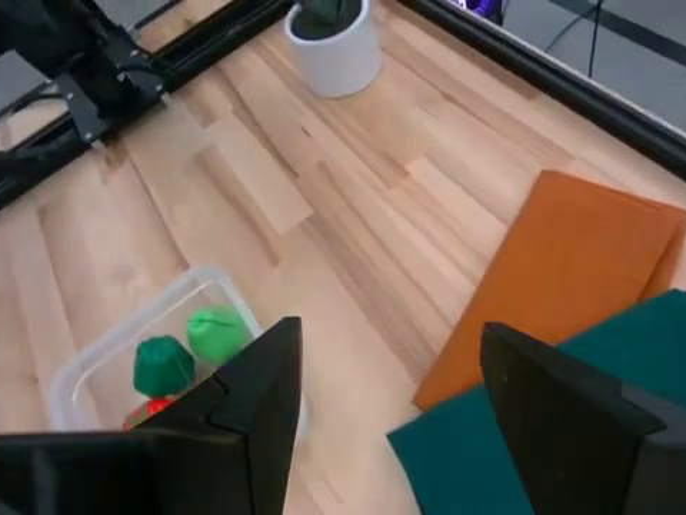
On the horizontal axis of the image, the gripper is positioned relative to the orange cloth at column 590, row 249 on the left.
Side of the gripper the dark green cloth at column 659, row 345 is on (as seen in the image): right
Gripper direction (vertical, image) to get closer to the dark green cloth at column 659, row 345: down.
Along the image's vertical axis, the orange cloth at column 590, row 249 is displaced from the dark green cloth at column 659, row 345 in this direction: up.
